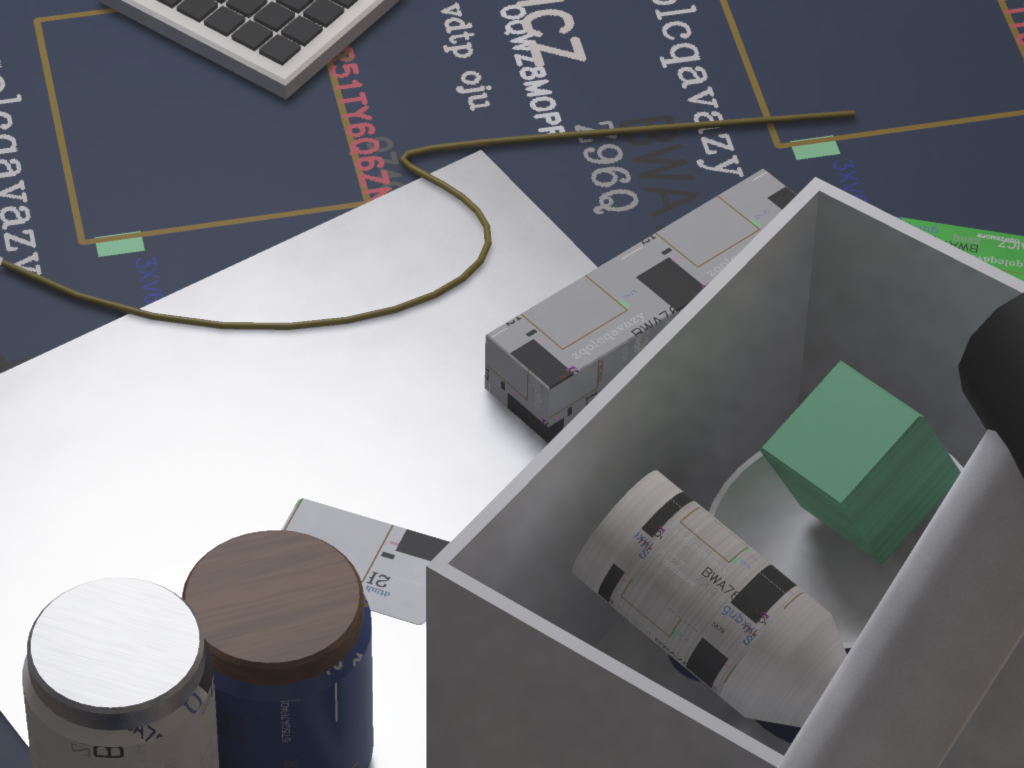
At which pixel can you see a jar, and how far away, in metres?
[286,651], 1.787 metres

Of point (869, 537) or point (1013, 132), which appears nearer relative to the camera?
point (869, 537)

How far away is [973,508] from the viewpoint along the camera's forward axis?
54.41 inches

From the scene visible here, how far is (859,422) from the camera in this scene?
1807 mm

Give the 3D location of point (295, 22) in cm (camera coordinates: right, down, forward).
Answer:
(-11.7, -19.5, 221.1)

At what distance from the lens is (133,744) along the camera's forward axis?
1.721 m

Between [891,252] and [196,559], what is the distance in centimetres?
36.4

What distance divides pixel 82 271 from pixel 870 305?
42.5cm

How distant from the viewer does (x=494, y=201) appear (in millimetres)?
2141

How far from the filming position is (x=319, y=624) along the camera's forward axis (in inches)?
70.79

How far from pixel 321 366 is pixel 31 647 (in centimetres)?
36.4

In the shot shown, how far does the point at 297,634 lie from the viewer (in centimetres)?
179.4

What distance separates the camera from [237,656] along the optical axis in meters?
1.785

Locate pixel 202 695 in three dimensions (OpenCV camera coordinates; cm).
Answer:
(-13.1, 13.2, 173.8)

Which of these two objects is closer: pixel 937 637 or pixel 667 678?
pixel 937 637

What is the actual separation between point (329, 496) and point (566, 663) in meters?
0.304

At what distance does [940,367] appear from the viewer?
192.8 cm

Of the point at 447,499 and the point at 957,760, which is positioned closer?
the point at 957,760
